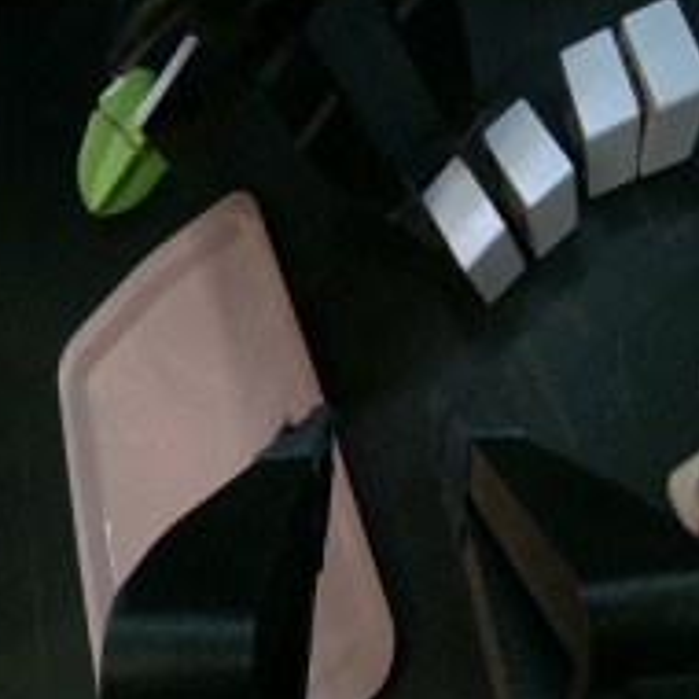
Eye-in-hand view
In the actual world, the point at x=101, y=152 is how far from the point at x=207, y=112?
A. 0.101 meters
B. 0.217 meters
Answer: B. 0.217 meters
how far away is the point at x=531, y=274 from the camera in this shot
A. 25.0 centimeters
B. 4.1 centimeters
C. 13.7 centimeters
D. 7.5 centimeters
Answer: A. 25.0 centimeters
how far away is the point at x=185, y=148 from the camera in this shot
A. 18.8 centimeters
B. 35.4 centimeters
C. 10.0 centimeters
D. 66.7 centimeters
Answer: A. 18.8 centimeters
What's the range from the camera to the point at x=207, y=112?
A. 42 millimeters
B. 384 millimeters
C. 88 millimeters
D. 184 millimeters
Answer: D. 184 millimeters
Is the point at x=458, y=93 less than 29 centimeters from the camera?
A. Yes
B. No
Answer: A. Yes
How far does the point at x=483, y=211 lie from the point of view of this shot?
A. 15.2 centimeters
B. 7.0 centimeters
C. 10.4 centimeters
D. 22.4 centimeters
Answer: D. 22.4 centimeters
